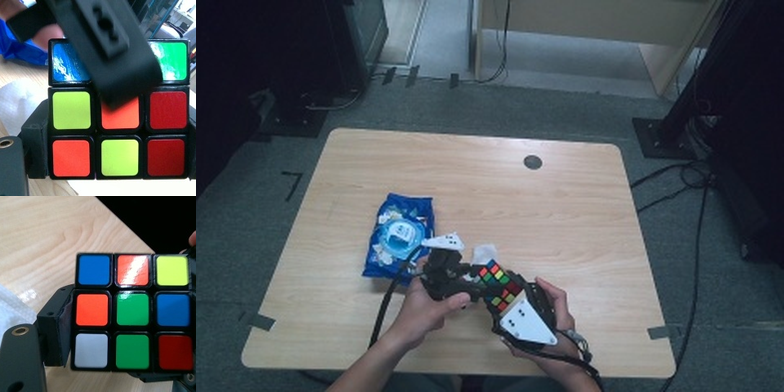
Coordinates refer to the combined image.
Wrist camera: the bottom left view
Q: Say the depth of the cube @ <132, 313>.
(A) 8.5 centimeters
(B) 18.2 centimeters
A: (A) 8.5 centimeters
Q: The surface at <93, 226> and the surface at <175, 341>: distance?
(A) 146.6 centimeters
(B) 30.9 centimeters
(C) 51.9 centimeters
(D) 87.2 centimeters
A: (B) 30.9 centimeters
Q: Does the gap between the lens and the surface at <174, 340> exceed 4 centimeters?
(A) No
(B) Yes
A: (B) Yes
